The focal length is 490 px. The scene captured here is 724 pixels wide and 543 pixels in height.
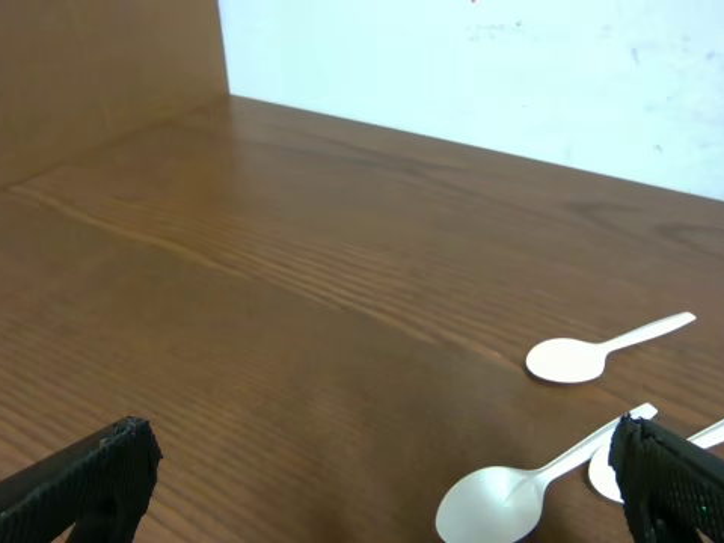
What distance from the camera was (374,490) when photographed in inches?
9.84

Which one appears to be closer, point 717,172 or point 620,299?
point 620,299

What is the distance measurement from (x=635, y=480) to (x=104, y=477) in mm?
92

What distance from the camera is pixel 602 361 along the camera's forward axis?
0.317m

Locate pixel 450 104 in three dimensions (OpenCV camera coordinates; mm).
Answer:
(109, -206, 600)

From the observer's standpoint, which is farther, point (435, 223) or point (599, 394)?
point (435, 223)

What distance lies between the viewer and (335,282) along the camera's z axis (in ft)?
1.264

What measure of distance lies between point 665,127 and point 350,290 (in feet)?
1.298

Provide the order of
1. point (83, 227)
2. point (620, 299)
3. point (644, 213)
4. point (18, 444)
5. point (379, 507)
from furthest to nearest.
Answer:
point (644, 213), point (83, 227), point (620, 299), point (18, 444), point (379, 507)

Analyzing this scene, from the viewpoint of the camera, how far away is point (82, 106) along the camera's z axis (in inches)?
21.24

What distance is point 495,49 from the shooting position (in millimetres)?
545

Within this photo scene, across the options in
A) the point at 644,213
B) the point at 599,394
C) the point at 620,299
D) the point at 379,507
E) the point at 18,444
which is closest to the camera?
the point at 379,507

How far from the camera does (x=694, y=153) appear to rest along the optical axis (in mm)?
508

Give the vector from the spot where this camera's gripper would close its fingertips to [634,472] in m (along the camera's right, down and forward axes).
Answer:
(0.047, 0.003, -0.008)

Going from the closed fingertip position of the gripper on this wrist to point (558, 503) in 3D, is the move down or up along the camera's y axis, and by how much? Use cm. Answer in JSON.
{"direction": "down", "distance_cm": 8.5}

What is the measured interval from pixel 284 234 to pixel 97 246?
154 mm

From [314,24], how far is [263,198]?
0.283 metres

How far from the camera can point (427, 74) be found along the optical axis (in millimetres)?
595

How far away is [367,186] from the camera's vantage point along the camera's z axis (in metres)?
0.516

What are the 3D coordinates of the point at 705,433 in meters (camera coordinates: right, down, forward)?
(0.202, 0.095, 0.278)

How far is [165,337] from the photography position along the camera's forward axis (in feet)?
1.093

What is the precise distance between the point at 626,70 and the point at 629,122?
5.6cm

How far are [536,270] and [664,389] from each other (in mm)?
135

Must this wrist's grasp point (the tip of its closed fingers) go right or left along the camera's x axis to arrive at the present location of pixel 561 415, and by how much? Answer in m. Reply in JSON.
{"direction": "right", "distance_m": 0.117}

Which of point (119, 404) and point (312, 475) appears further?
point (119, 404)

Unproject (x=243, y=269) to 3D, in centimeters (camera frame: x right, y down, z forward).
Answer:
(-9.4, -0.2, 39.5)

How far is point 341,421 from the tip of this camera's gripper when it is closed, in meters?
0.196
